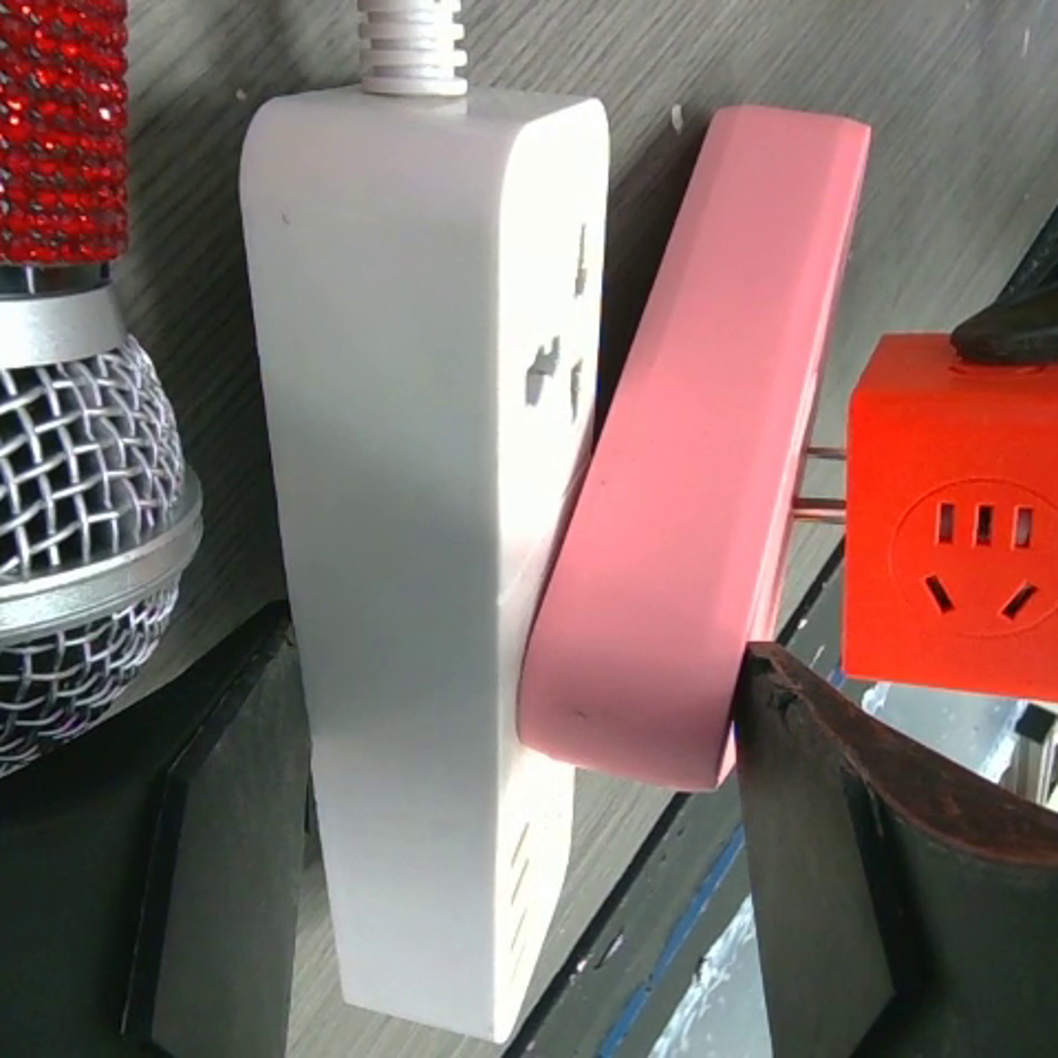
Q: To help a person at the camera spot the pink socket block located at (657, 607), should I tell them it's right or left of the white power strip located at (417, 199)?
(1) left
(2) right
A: 2
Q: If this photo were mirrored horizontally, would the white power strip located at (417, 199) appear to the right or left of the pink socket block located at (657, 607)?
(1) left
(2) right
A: 2
